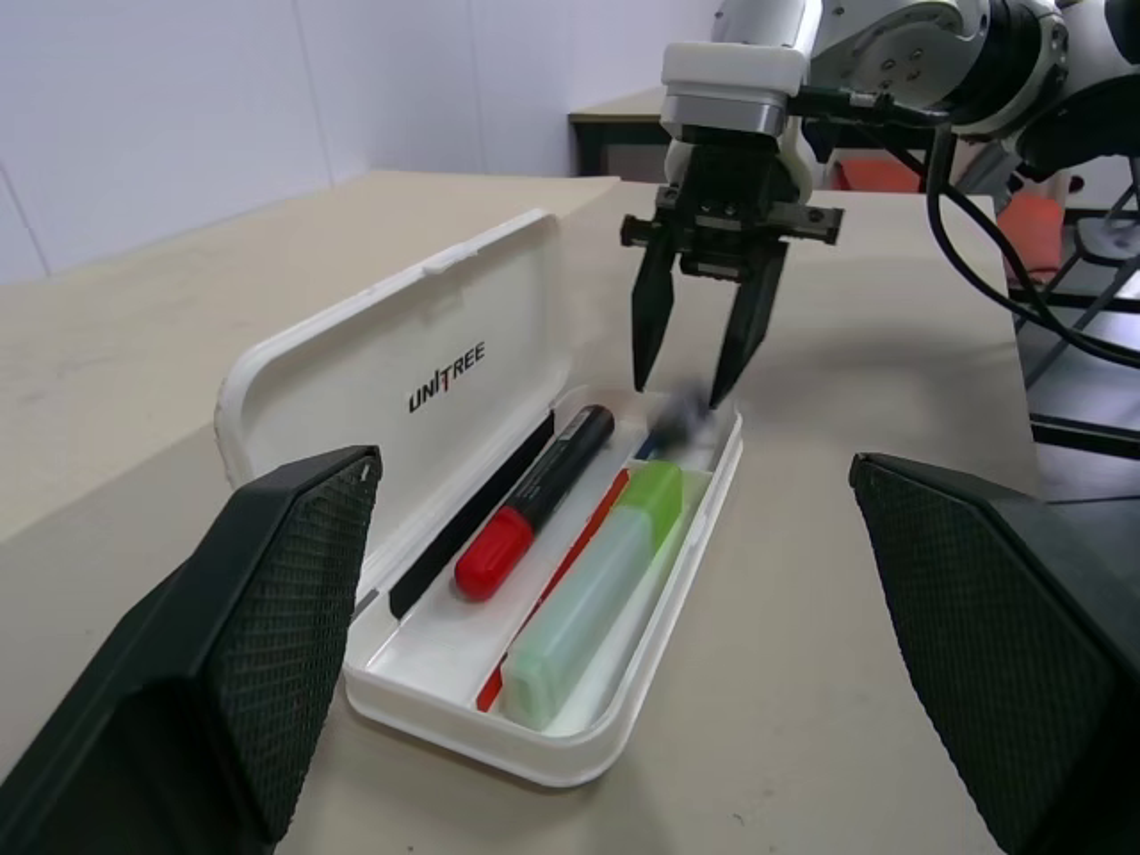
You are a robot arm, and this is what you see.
Looking at this image, is the red marker near (537, 501) narrow enough for a gripper whose fingers open to 3.8 centimetres?
yes
How should the lime-green marker near (604, 578) be displaced, using the camera's left/right, up/down and forward/back directions, so that it sits where the red marker near (537, 501) is? I need it in centimeters. A rough figure will do. Use signs: + is right and up and forward.
[-2, 2, 5]
